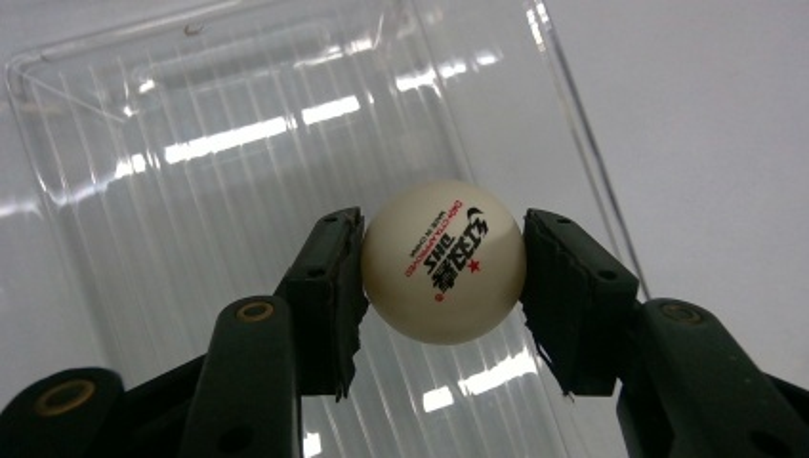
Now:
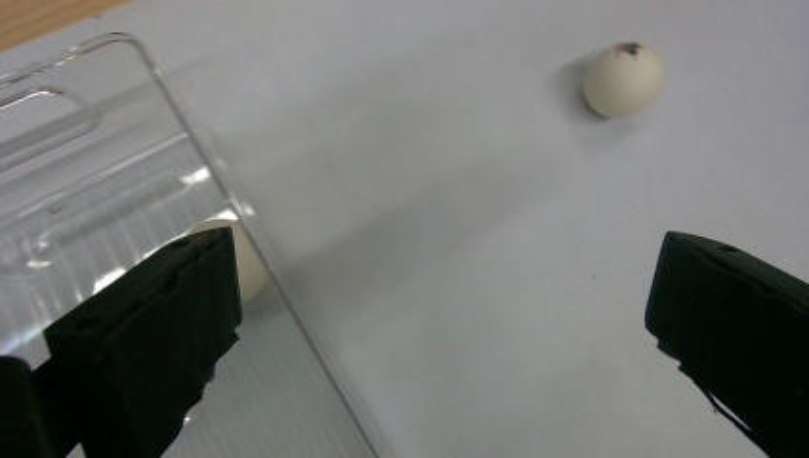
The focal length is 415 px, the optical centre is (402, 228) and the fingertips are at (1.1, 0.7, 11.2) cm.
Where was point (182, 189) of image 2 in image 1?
[331, 50]
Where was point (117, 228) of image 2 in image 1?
[242, 81]
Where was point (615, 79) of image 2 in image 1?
out of view
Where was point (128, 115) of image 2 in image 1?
out of view
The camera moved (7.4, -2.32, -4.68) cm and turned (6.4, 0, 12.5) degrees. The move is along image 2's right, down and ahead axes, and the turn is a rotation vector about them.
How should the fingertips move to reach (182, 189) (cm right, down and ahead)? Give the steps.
Same point in image 1: (331, 50)
Lens distortion: small
With the camera's turn undone = (331, 50) rotated by (-6.4, 0, -12.5) degrees = (303, 121)
Shift in x = 303 - 182 = 121 px
Pixels from centre = 303 - 402 = -99 px
Depth = (focal length × move right - pixels from centre × move ahead) / shift = (415 × 7.4 - (-99) × (-4.68)) / 121 = (3071 - 463.32) / 121 = 2607.68 / 121 = 21.6 cm
Right of the camera ≈ -11.6 cm
Down from the camera ≈ -2.0 cm
From the fingertips = (right, down, depth) - fingertips = (-11.6, -2.0, 21.6) - (1.1, 0.7, 11.2) = (-12.7, -2.7, 10.4) cm
Is that point where the fingertips would close? no
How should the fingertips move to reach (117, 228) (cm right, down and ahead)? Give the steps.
Same point in image 1: (242, 81)
Lens distortion: small
With the camera's turn undone = (242, 81) rotated by (-6.4, 0, -12.5) degrees = (224, 168)
Shift in x = 224 - 117 = 107 px
Pixels from centre = 224 - 402 = -178 px
Depth = (focal length × move right - pixels from centre × move ahead) / shift = (415 × 7.4 - (-178) × (-4.68)) / 107 = (3071 - 833.04) / 107 = 2237.96 / 107 = 20.9 cm
Right of the camera = (x - centre x) × depth / focal length = (117 - 402) × 20.9 / 415 = -14.4 cm
Down from the camera = (y - centre y) × depth / focal length = (228 - 228) × 20.9 / 415 = 0.0 cm
From the fingertips = (right, down, depth) - fingertips = (-14.4, 0.0, 20.9) - (1.1, 0.7, 11.2) = (-15.5, -0.7, 9.7) cm
Is that point where the fingertips would close? no
